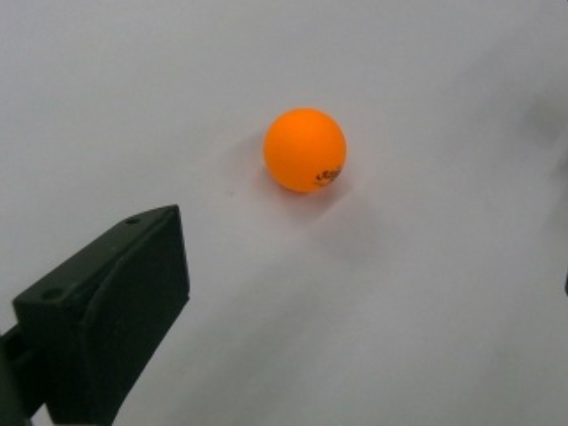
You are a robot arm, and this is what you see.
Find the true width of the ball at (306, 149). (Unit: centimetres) 3.9 cm
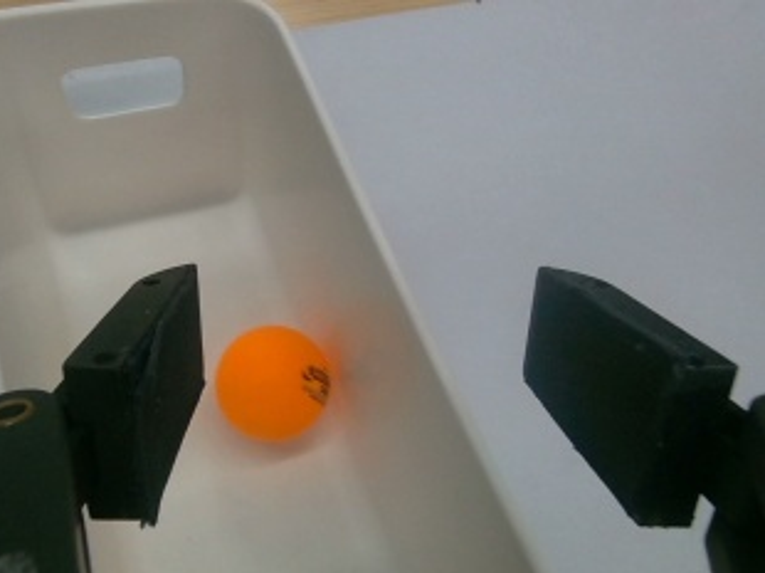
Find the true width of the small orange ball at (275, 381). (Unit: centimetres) 4.3 cm
